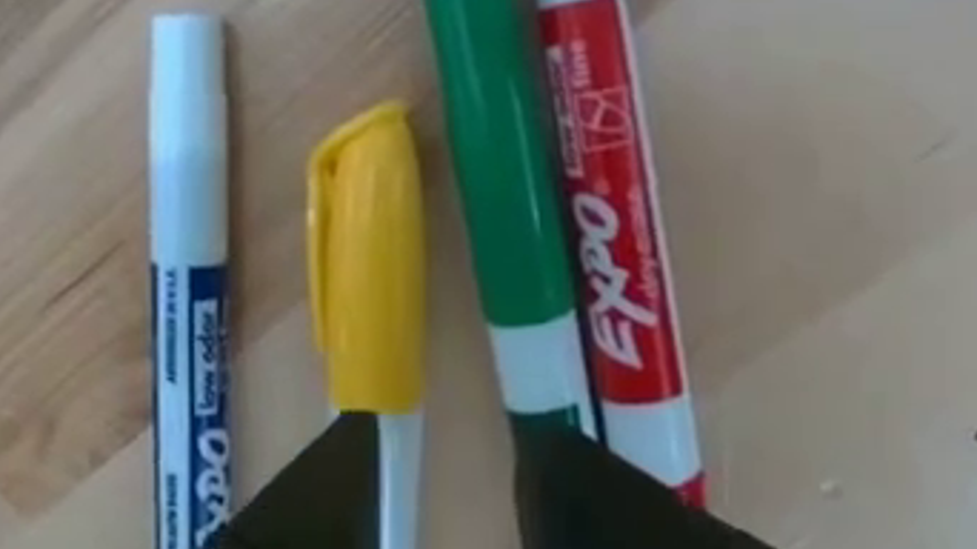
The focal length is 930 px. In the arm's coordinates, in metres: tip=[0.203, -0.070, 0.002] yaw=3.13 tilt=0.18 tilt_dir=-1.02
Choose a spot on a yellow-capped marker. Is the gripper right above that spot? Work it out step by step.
Yellow-capped marker: at (369, 318)
Going straight down, the gripper lands at: (456, 414)
Error right in the picture ≈ -0.010 m
Error up in the picture ≈ 0.015 m
Picture right, in the arm's axes = (cos(yaw), sin(yaw)) = (cos(3.13), sin(3.13)) = (-1.000, 0.012)
Picture up, in the arm's axes = (-sin(yaw), cos(yaw)) = (-0.012, -1.000)
Move = error right · picture right + error up · picture up = -0.010 · (-1.000, 0.012) + 0.015 · (-0.012, -1.000) = (0.010, -0.015) m
Target = tip + move = (0.203, -0.070) + (0.010, -0.015) = (0.213, -0.085) m
Length of the move = √(0.010² + (-0.015)²) = 0.018 m
Lined up (within 0.02 m)? 0.018 < 0.02, so yes
